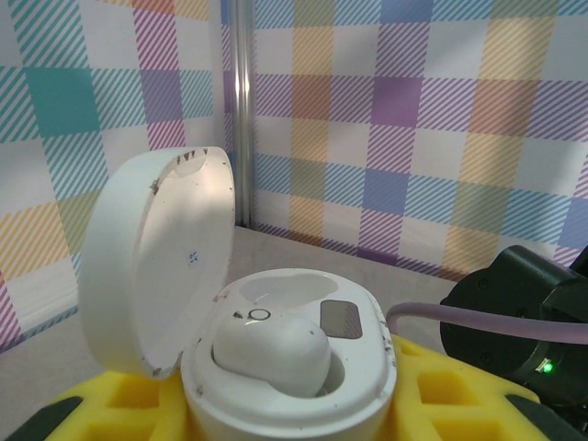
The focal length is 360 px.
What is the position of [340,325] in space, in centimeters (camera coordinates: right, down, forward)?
(1.0, 2.1, 7.3)

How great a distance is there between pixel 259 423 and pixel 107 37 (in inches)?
24.57

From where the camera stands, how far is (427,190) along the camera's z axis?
0.695 metres

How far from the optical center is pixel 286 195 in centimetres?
85.8

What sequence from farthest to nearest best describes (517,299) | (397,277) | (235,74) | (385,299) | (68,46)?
(235,74) → (397,277) → (385,299) → (68,46) → (517,299)

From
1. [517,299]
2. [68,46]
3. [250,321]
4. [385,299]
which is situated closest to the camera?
[250,321]

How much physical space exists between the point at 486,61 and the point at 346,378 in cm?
67.6

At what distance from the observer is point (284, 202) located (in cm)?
86.8

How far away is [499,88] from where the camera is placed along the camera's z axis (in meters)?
0.587

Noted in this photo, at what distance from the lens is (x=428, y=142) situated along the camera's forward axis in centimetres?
66.7

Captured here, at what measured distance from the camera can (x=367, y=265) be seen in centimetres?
69.3

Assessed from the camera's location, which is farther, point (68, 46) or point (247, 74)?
point (247, 74)

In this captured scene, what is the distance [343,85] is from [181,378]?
72.2 cm

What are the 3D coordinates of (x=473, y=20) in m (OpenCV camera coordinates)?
(0.297, -0.324, 0.574)

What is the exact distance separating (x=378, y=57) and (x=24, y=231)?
636 mm

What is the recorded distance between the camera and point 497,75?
0.583m

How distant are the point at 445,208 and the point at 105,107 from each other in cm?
61.5

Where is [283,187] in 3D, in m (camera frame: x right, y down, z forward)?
(-0.013, -0.080, 0.854)

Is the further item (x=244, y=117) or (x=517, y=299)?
(x=244, y=117)

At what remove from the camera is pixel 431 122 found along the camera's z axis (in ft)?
2.145

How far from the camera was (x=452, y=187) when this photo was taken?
670 mm

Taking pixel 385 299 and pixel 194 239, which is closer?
pixel 194 239

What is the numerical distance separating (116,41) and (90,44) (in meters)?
0.044
